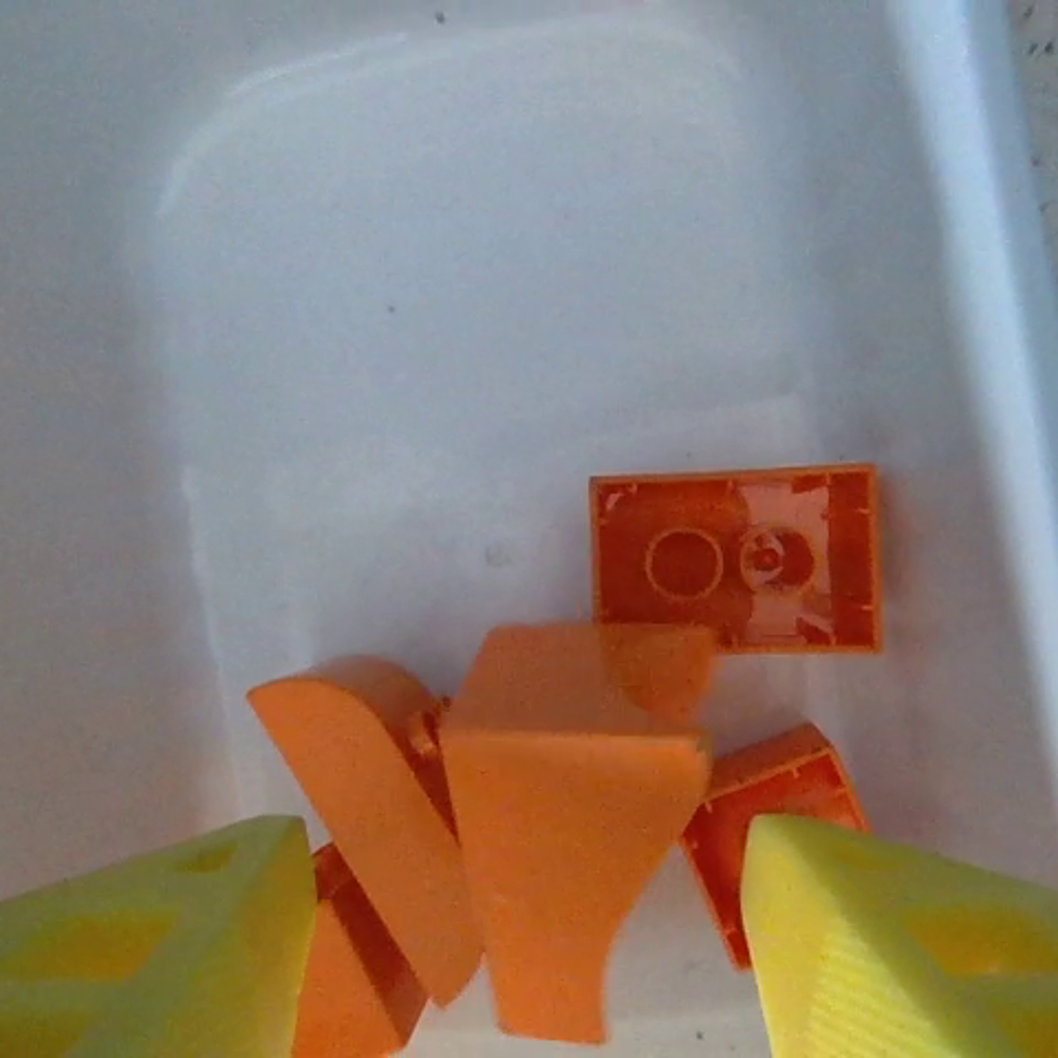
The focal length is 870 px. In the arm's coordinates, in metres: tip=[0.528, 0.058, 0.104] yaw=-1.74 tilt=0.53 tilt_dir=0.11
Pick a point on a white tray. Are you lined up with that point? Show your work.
White tray: pixel (5, 329)
Going straight down, the gripper lands at: (554, 803)
Error right in the picture: about -0.096 m
Error up in the picture: about 0.075 m
Picture right, in the arm's axes = (cos(yaw), sin(yaw)) = (cos(-1.74), sin(-1.74)) = (-0.168, -0.986)
Picture up, in the arm's axes = (-sin(yaw), cos(yaw)) = (0.986, -0.168)
Move = error right * picture right + error up * picture up = -0.096 * (-0.168, -0.986) + 0.075 * (0.986, -0.168) = (0.090, 0.082) m
Target = tip + move = (0.528, 0.058) + (0.090, 0.082) = (0.618, 0.140) m
Distance to move = sqrt(0.090^2 + 0.082^2) = 0.122 m
Lined up (within 0.02 m)? 0.122 >= 0.02, so no
